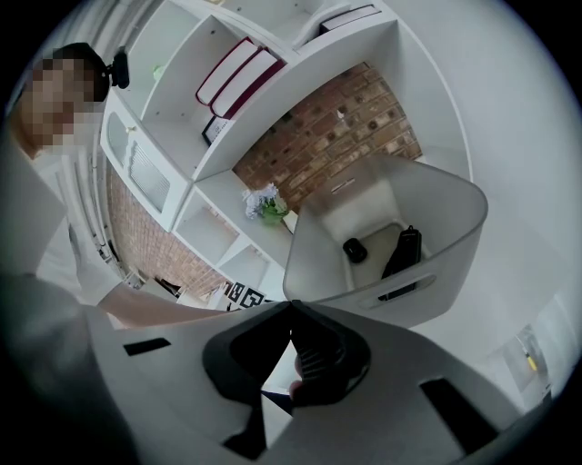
viewer distance to point <351, 133>: 455 millimeters
camera depth of point <401, 241>: 279 millimeters
depth to point <326, 227>: 455 millimeters
camera range to point <223, 292>: 1101 millimeters
point <187, 157> camera range: 358 millimeters
point <223, 138> camera range: 273 millimeters
